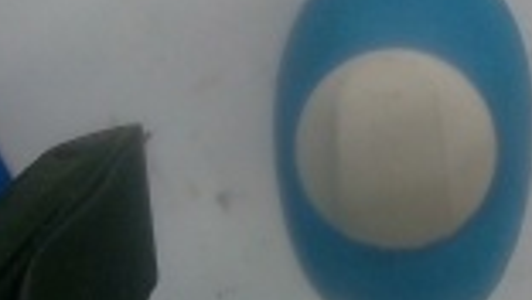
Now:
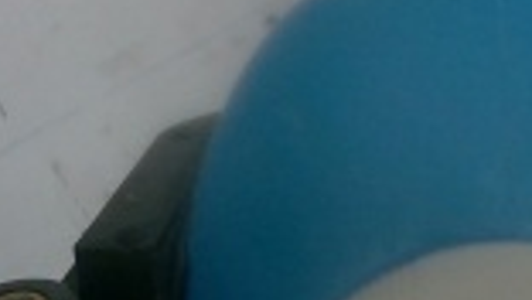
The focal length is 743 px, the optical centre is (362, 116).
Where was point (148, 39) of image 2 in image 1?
[226, 66]
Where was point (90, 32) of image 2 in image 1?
[183, 62]
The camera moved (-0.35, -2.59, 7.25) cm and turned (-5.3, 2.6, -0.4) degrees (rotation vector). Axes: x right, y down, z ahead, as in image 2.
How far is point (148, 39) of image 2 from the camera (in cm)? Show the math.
Match in image 1: (226, 66)
Lens distortion: small
Corrected for the turn = (226, 66) rotated by (5.3, -2.6, 0.4) degrees = (190, -6)
Parallax in y = -6 − 39 = -45 px
Pixels from centre = -6 − 116 = -122 px
Depth = (focal length × move down − pixels from centre × move ahead) ÷ parallax = (743 × (-2.59) − (-122) × 7.25) ÷ (-45) = (-1924.37 − (-884.5)) ÷ (-45) = -1039.87 ÷ (-45) = 23.1 cm
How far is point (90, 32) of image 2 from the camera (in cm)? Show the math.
Match in image 1: (183, 62)
Lens distortion: small
Corrected for the turn = (183, 62) rotated by (5.3, -2.6, 0.4) degrees = (145, -10)
Parallax in x = 145 − 90 = 55 px
Pixels from centre = 145 − 362 = -217 px
Depth = (focal length × move right − pixels from centre × move ahead) ÷ parallax = (743 × (-0.35) − (-217) × 7.25) ÷ 55 = (-260.05 − (-1573.25)) ÷ 55 = 1313.2 ÷ 55 = 23.9 cm
